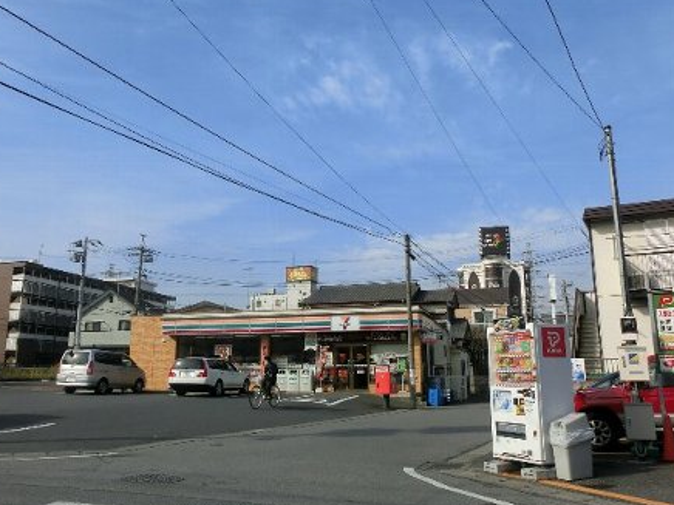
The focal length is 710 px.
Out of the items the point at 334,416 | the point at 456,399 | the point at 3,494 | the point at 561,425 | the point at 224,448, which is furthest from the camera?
the point at 456,399

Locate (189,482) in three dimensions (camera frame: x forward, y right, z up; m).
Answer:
(9.16, -1.90, -2.96)

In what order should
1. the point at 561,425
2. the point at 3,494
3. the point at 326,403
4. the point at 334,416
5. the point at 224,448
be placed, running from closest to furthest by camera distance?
the point at 3,494, the point at 561,425, the point at 224,448, the point at 334,416, the point at 326,403

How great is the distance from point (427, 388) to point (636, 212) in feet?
38.1

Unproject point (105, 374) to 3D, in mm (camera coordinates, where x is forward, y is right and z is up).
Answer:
(30301, -9919, -5242)

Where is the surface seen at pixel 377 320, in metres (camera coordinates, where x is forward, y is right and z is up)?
(32.92, 1.88, -3.14)

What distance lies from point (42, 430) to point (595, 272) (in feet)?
77.1

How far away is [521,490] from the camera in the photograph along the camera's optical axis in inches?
369

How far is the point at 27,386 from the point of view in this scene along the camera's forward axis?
136 feet

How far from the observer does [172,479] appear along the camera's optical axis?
369 inches

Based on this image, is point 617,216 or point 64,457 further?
point 617,216

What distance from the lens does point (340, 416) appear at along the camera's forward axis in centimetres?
2173

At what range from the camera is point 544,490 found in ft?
30.7

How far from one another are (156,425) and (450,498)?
971cm

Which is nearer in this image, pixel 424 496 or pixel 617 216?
pixel 424 496

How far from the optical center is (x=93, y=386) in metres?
29.9

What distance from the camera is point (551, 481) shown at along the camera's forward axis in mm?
10038

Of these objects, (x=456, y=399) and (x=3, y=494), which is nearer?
(x=3, y=494)

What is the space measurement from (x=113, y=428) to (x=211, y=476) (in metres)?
6.94

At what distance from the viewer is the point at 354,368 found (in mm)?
33555

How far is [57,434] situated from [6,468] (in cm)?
456

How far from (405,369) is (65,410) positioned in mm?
16205

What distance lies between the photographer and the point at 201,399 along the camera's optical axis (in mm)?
26710
